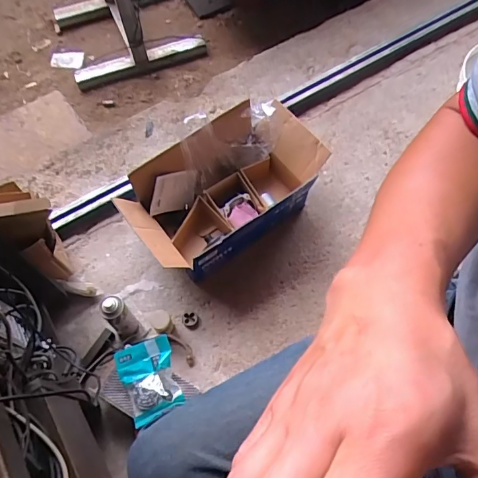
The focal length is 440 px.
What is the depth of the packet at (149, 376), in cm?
86.0
